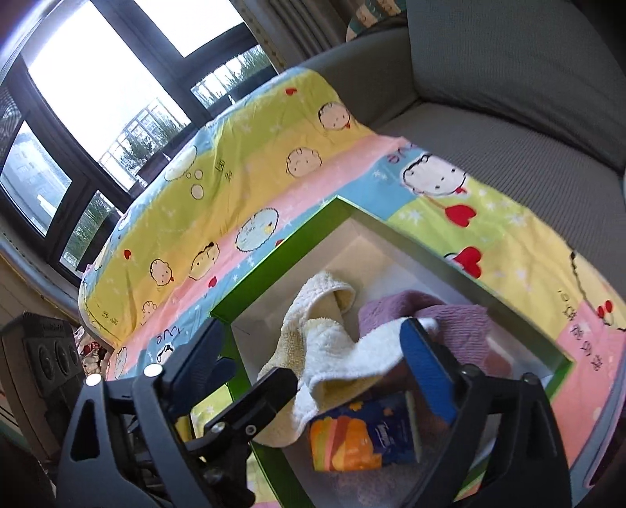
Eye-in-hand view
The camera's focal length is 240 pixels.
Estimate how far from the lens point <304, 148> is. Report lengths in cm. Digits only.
47.8
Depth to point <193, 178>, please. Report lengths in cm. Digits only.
47.6
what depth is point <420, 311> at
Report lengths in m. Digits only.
0.158
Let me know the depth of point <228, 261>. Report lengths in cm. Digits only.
42.4
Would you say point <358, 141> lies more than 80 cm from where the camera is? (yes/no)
no
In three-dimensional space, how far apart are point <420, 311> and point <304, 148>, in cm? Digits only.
43.0
